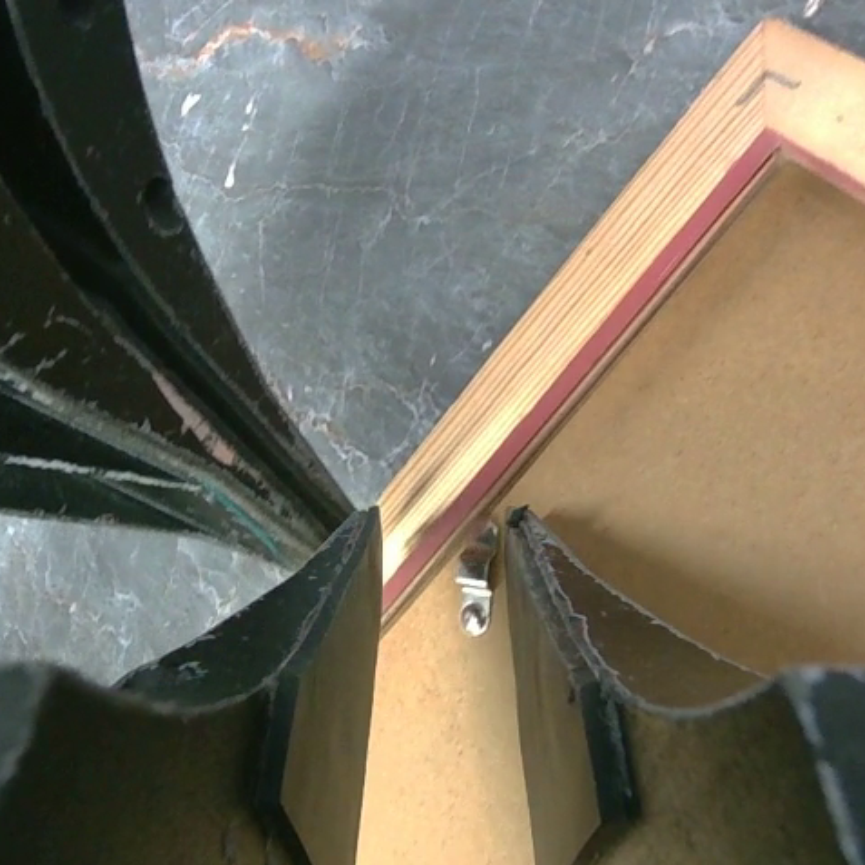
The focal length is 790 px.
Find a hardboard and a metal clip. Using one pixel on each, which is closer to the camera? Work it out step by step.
Hardboard: pixel (858, 470), depth ≈ 12.1 cm
Metal clip: pixel (474, 563), depth ≈ 15.5 cm
Comparison: 12.1 < 15.5
Closer to the camera: hardboard
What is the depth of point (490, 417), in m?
0.149
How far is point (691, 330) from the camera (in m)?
0.138
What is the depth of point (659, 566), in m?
0.138
